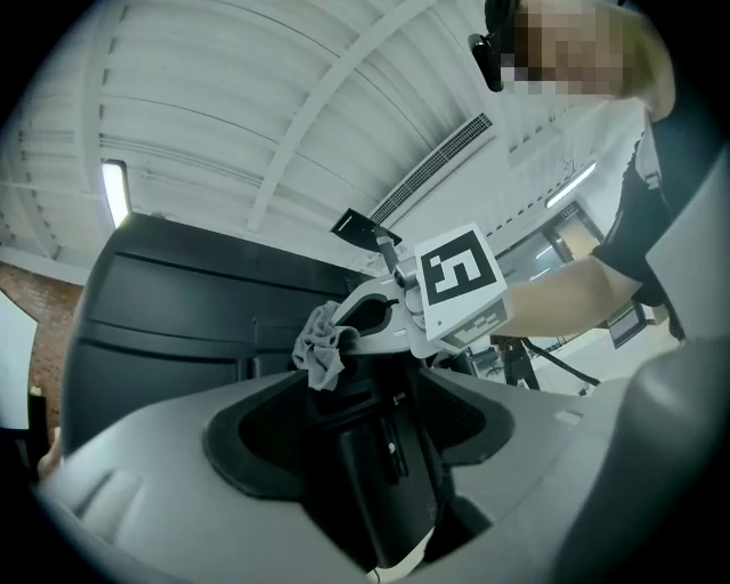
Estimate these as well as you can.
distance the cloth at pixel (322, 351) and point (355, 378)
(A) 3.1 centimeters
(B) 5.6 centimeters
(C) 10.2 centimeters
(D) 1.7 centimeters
C
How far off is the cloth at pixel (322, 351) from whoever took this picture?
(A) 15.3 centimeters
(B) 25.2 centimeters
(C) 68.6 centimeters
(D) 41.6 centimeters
A
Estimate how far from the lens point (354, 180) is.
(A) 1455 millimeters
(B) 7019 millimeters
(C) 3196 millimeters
A
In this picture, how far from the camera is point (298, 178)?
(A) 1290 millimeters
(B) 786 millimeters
A
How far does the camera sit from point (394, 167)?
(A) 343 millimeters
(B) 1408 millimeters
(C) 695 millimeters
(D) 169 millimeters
B
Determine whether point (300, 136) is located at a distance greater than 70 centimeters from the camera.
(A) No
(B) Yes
B
